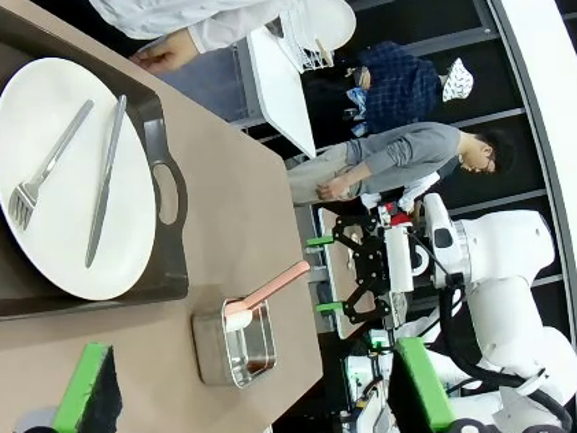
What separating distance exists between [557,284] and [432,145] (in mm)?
2895

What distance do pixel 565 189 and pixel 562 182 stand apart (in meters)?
0.07

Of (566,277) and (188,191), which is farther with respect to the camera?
(566,277)

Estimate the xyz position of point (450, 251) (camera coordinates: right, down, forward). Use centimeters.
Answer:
(20.7, 4.4, 61.4)

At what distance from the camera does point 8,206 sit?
379mm

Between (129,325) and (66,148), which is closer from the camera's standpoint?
(66,148)

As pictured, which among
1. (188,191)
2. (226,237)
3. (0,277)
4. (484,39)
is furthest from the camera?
(484,39)

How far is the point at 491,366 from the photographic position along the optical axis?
0.66 metres

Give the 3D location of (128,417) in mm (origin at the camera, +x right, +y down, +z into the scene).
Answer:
(-170, 217, 488)

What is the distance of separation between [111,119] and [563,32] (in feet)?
15.94

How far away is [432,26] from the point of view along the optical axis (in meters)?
4.79

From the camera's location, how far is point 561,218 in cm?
404.9

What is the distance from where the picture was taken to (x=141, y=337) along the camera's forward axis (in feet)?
1.80

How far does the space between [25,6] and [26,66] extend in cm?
10.1

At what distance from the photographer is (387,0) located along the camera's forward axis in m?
4.97

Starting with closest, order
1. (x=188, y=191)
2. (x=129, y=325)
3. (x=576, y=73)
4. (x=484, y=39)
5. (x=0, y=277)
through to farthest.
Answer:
(x=0, y=277), (x=129, y=325), (x=188, y=191), (x=576, y=73), (x=484, y=39)

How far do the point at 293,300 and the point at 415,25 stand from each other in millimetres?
4515

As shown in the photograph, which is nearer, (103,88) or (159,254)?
(103,88)

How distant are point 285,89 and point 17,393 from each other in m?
1.37

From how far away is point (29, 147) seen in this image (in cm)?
41.8

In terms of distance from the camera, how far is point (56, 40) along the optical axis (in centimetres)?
45.8

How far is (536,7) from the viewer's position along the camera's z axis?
13.780 ft

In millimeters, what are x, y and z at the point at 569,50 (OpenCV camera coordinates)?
(2708, -1566, 4061)
